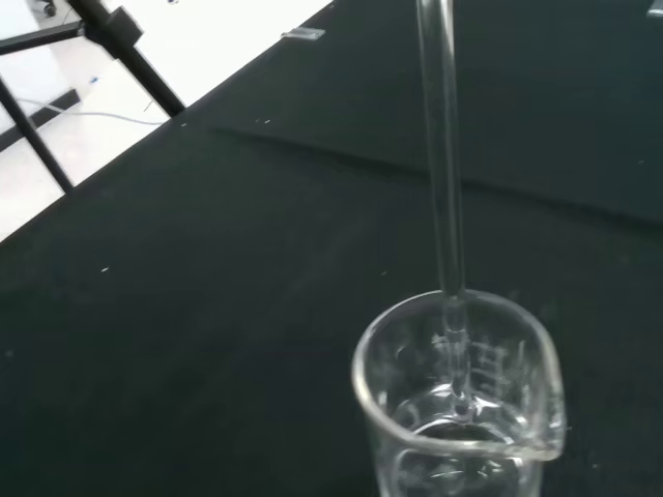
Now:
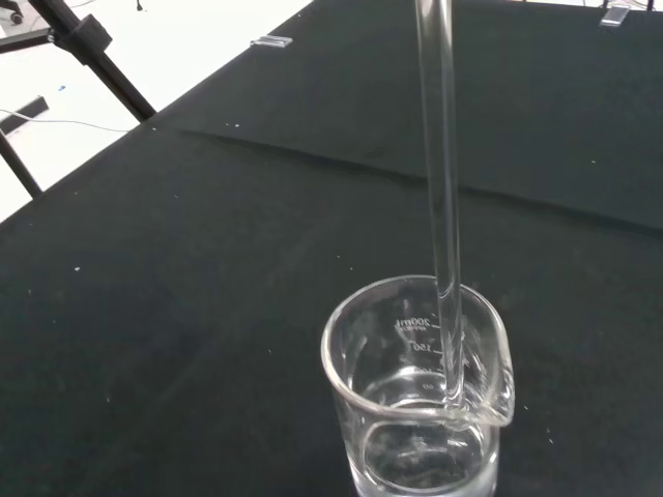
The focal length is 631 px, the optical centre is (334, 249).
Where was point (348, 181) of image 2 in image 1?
[380, 182]
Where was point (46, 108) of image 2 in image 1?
[77, 100]
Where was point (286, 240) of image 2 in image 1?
[315, 243]
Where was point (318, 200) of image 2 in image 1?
[349, 201]
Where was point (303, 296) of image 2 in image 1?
[331, 302]
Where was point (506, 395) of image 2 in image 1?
[554, 424]
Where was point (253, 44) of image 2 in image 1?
[283, 36]
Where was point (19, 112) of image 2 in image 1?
[51, 104]
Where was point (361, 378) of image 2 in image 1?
[392, 397]
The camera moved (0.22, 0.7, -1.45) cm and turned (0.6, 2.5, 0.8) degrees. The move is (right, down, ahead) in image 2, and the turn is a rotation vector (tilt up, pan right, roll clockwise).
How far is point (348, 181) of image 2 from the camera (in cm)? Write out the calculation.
Same point in image 1: (380, 182)
Lens distortion: small
Corrected for the turn = (380, 182) rotated by (-0.6, -2.5, -0.8) degrees = (351, 188)
Parallax in y = 188 - 181 = 7 px, too small to triangulate
Depth ~ 47.5 cm
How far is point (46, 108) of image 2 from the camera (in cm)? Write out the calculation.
Same point in image 1: (77, 100)
Lens distortion: small
Corrected for the turn = (77, 100) rotated by (-0.6, -2.5, -0.8) degrees = (43, 108)
Parallax in x = 43 - 46 = -3 px, too small to triangulate
Depth ~ 217.9 cm
